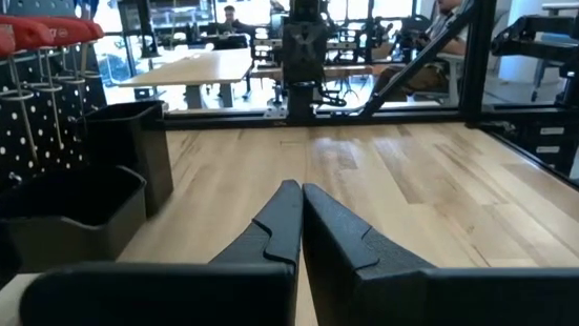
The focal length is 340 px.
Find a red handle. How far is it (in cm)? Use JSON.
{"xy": [71, 33], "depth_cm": 34.9}
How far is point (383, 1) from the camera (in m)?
3.490
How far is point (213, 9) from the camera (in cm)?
346.4
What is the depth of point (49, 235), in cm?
27.8
